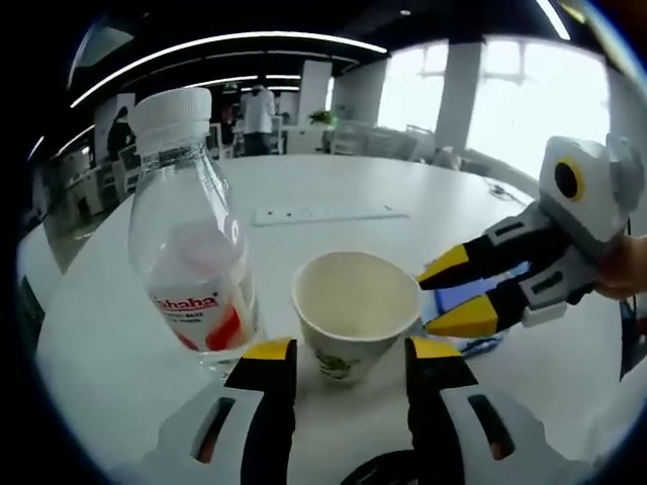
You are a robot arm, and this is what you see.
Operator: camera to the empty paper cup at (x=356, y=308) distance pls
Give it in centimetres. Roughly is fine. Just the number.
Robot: 15
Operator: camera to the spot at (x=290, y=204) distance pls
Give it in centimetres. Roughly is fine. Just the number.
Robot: 39
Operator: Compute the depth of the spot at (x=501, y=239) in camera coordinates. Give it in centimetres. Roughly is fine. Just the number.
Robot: 13
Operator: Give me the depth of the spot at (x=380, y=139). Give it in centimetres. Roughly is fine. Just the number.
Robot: 138
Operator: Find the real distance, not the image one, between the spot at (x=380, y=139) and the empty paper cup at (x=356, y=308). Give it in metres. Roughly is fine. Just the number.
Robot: 1.51
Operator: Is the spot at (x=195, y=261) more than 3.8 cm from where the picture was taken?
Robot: Yes
